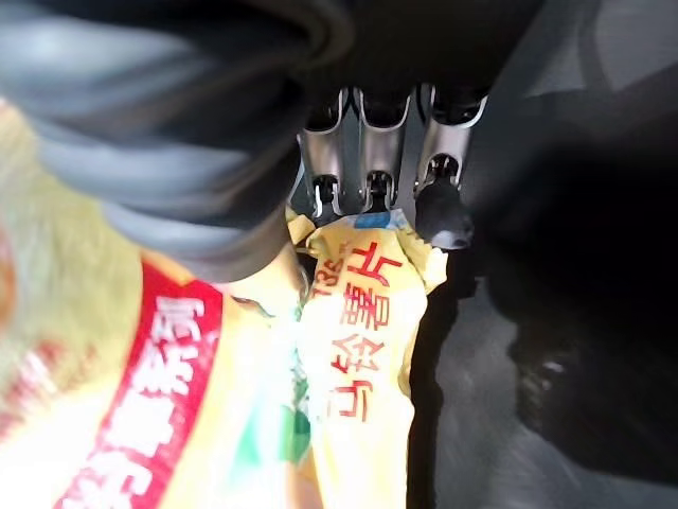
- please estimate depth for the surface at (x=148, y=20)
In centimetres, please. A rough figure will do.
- ~4 centimetres
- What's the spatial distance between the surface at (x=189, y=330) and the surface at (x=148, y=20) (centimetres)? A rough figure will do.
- ~12 centimetres
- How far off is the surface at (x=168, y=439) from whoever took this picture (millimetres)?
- ~128 millimetres
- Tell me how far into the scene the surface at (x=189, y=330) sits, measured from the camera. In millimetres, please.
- ~140 millimetres
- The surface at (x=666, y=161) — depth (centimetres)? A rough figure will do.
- ~17 centimetres
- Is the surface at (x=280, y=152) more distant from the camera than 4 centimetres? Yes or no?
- Yes
